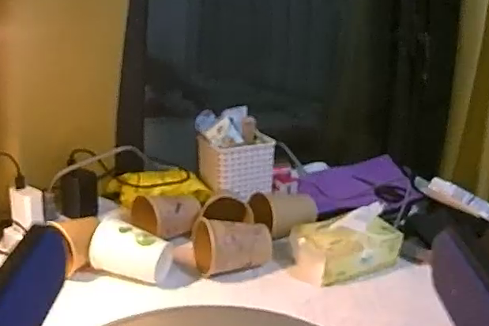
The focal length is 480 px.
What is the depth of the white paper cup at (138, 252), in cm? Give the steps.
Actual size: about 10.0 cm
Edges: (90, 239), (172, 262)
Size in the image = sqrt((172 - 90)^2 + (262 - 239)^2) = 85 px
Depth = focal length * actual size / size in the image = 480 * 10.0 / 85 = 56.5 cm
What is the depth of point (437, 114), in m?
1.256
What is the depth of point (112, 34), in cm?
65.1
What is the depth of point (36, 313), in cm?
9.6
